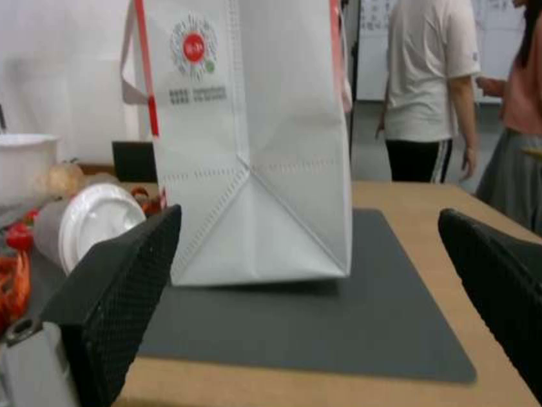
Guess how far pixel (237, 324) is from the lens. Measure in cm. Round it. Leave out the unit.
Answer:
30
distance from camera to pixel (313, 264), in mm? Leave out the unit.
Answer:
324
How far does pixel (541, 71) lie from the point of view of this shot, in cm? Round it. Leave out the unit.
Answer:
143
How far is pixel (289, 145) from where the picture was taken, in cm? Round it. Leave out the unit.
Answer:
31
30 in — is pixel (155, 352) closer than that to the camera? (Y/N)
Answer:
Y.
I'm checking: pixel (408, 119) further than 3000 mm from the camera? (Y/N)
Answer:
N.
